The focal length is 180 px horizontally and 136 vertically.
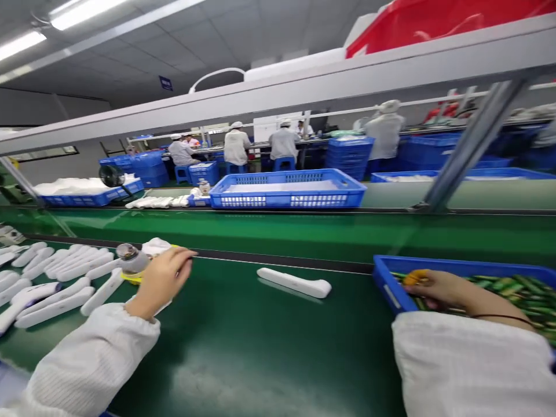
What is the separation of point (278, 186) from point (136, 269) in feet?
1.951

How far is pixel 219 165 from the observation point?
52.98 inches

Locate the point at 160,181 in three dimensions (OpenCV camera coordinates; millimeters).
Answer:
(-853, -277, 1164)

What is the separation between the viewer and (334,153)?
1.179 meters

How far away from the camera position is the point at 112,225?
0.530 m

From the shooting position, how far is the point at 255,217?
0.590 metres

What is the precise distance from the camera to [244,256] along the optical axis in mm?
493

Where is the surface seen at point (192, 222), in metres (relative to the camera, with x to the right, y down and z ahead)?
(-0.282, 0.066, 0.567)

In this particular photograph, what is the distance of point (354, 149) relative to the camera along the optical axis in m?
1.141

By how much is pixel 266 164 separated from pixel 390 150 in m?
0.746

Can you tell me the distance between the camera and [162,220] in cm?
55.1

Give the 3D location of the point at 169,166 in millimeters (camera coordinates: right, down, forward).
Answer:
(-811, -439, 1226)

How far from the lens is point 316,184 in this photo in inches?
29.15

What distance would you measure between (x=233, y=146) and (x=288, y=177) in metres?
0.772

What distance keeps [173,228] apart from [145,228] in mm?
117

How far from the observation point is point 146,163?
3.499 feet
